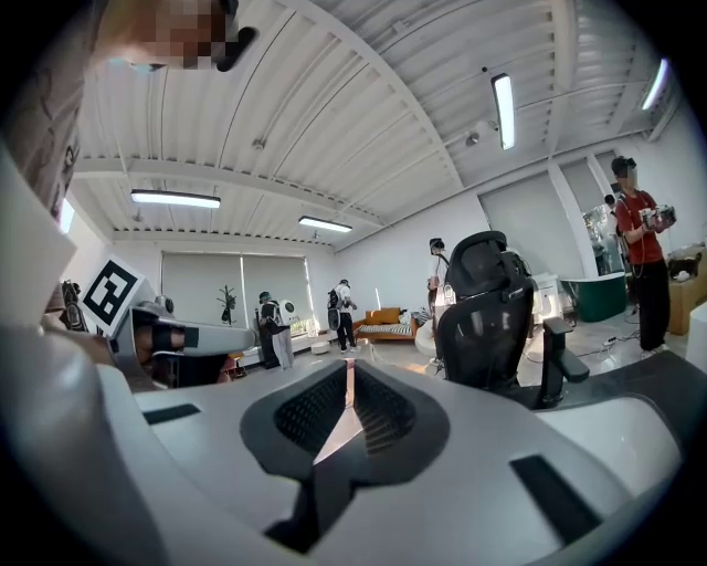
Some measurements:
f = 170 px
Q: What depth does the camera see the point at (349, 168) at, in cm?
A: It's about 211 centimeters away.
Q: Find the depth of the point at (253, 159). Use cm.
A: Approximately 156 centimeters.
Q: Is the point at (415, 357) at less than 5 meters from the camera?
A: Yes
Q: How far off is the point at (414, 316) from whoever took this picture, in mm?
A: 3036 millimeters.
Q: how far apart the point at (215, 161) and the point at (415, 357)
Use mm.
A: Estimated: 3872 millimeters.
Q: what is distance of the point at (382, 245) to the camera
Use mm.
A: 4077 millimeters, roughly.
